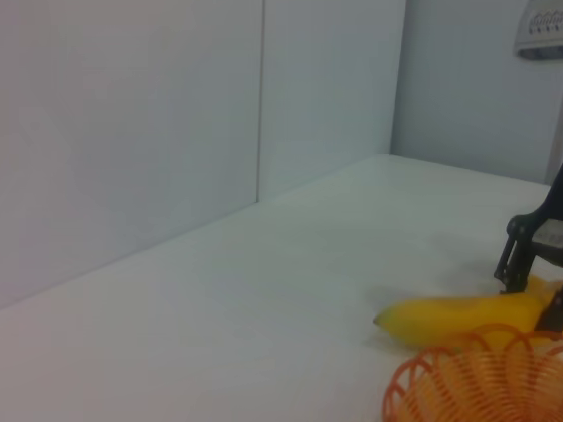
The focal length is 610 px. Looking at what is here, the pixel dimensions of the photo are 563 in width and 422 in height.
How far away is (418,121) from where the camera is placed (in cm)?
100.6

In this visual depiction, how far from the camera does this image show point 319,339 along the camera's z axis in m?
0.47

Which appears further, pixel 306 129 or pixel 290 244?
pixel 306 129

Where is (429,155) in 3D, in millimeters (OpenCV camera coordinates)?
(243, -92, 1014)

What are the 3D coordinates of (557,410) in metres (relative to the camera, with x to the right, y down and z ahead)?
(0.164, 0.119, 0.372)

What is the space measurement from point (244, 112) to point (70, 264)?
0.26 metres

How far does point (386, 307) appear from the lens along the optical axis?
51.9 centimetres

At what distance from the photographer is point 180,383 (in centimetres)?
40.6

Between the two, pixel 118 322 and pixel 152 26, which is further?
pixel 152 26

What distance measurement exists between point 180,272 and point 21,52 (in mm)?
230

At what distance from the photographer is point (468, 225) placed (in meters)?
0.72

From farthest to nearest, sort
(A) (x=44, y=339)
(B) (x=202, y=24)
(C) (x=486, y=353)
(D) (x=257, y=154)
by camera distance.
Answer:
(D) (x=257, y=154)
(B) (x=202, y=24)
(A) (x=44, y=339)
(C) (x=486, y=353)

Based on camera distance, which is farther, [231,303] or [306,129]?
[306,129]

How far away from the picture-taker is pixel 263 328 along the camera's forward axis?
1.566 feet

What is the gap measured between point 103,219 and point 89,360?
6.29 inches

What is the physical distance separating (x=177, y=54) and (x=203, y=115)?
2.89 inches

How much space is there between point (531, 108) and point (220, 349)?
2.177ft

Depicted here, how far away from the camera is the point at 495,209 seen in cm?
77.9

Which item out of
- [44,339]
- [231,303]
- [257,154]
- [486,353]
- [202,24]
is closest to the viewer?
[486,353]

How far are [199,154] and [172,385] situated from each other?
291mm

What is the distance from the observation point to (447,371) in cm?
36.4

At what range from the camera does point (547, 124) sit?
35.44 inches

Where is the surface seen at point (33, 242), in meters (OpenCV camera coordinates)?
(-0.200, 0.026, 0.496)
